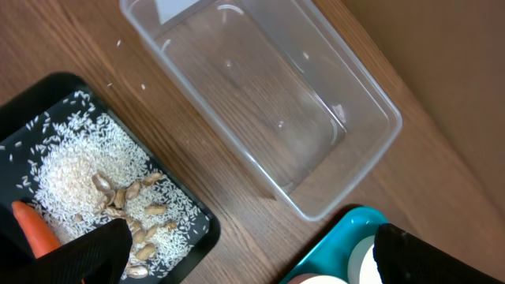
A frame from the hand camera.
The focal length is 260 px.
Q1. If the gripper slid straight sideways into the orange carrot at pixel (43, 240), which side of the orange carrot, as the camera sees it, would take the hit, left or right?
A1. right

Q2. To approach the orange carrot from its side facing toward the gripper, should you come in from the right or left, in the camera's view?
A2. right

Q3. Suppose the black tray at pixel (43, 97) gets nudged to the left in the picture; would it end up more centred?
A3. no

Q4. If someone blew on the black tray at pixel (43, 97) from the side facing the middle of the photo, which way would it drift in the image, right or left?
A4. left

